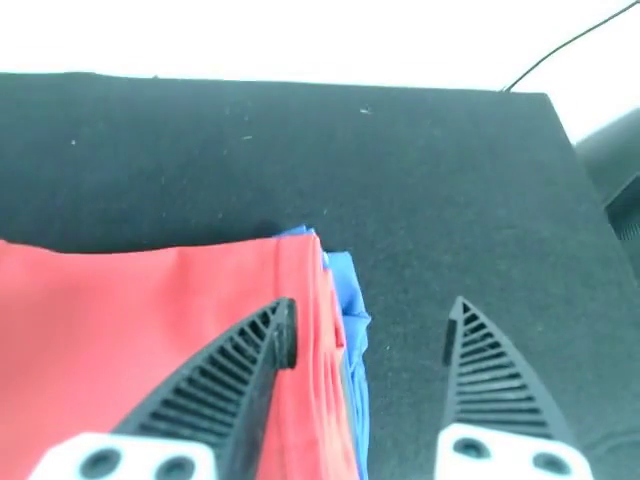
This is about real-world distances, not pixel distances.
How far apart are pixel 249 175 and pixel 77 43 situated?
5.76 inches

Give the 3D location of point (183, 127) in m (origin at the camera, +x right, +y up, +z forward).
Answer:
(-0.091, 0.074, 0.315)

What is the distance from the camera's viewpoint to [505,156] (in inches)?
14.85

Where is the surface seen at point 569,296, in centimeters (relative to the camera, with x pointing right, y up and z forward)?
(18.9, -4.6, 33.9)

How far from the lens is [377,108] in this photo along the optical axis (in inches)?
14.36

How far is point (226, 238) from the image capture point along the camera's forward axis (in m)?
0.291

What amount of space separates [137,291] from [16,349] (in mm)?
55

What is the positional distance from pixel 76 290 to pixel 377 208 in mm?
199

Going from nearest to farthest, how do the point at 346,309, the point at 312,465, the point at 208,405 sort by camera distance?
the point at 208,405
the point at 312,465
the point at 346,309

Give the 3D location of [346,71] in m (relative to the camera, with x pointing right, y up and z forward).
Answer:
(0.026, 0.137, 0.385)

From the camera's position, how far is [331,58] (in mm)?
372

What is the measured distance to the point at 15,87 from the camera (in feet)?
0.975

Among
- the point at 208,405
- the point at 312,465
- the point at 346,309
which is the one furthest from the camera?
the point at 346,309

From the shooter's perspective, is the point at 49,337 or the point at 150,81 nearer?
the point at 49,337

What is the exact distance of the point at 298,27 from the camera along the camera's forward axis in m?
0.347

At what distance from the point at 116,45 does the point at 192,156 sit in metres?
0.097

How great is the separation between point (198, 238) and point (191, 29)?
0.507 feet

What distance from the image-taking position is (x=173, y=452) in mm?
74

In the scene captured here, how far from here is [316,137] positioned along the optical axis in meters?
0.339

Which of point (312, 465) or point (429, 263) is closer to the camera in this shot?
point (312, 465)

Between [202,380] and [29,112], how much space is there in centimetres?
27.7

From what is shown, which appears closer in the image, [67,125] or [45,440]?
[45,440]

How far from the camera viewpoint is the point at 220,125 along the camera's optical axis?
323 mm
